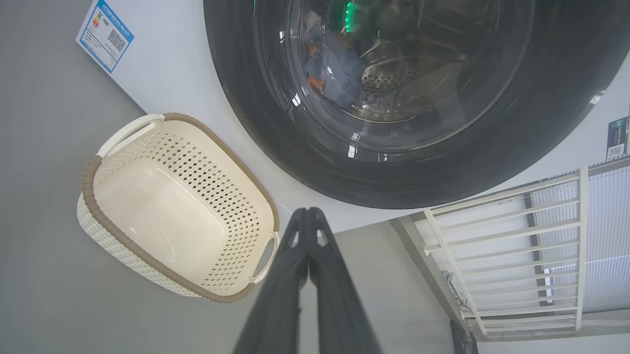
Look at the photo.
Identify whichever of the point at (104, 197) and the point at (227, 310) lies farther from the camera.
point at (227, 310)
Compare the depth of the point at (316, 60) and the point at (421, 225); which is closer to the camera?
point at (316, 60)
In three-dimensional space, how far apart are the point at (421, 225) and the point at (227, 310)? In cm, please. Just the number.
122.9
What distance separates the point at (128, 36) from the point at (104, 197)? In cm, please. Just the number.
26.1
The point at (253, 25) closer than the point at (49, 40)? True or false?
true
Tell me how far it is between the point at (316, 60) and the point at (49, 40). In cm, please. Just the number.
45.1
